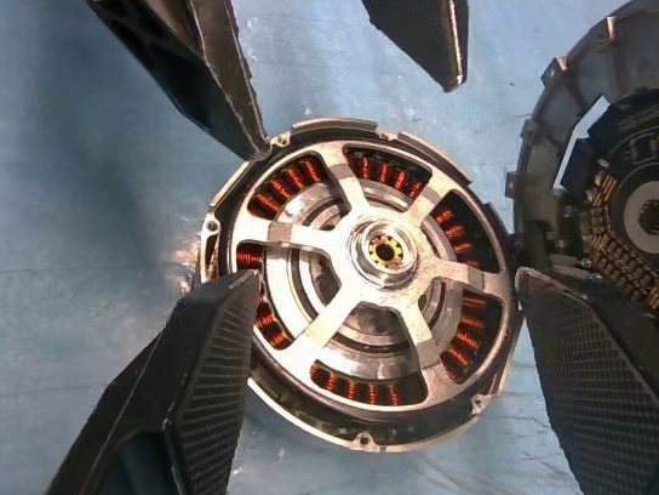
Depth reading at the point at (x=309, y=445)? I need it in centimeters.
Approximately 13.7 cm.
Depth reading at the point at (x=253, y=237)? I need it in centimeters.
Approximately 12.0 cm.
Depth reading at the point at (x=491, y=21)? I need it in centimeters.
Approximately 23.0 cm.
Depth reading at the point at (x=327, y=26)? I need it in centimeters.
Approximately 19.4 cm.
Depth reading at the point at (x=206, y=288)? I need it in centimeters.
Approximately 9.2 cm.
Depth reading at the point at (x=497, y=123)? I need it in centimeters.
Approximately 20.7 cm.
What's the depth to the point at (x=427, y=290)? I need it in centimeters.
Approximately 13.1 cm.
